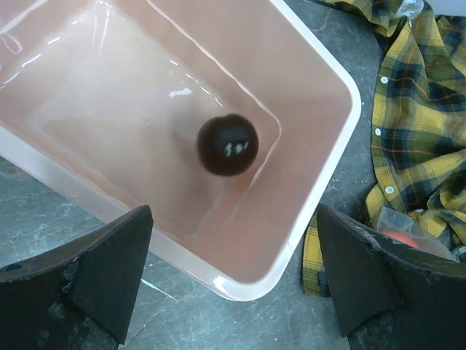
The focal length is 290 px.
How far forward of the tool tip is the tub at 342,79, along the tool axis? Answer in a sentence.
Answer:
The tub at 342,79 lies ahead of the gripper tips, along the gripper axis, by 5.6 in.
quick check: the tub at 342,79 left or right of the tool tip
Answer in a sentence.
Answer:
To line up with the tub at 342,79, the gripper must shift right.
